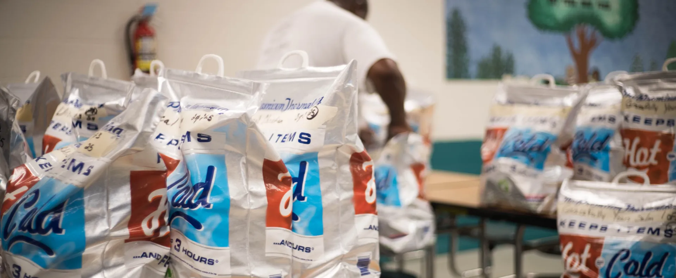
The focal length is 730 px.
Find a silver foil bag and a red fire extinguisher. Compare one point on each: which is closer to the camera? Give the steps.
Silver foil bag: at (527, 146), depth ≈ 289.0 cm
Red fire extinguisher: at (141, 40), depth ≈ 358.6 cm
Comparison: 289.0 < 358.6
Closer: silver foil bag
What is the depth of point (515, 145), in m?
2.922
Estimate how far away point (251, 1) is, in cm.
411.8
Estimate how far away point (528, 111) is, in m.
2.955
